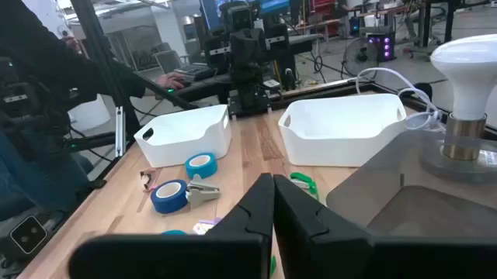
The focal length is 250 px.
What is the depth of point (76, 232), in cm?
39.8
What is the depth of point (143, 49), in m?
3.895
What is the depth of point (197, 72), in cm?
116.0
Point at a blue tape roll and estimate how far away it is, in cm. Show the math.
Location: (168, 196)
Opposite edges: (152, 202), (185, 191)
Size in the image = sqrt((185 - 152)^2 + (202 - 191)^2) = 35 px
True size: about 5.4 cm
Distance from the camera = focal length * true size / size in the image = 250 * 5.4 / 35 = 38.6 cm
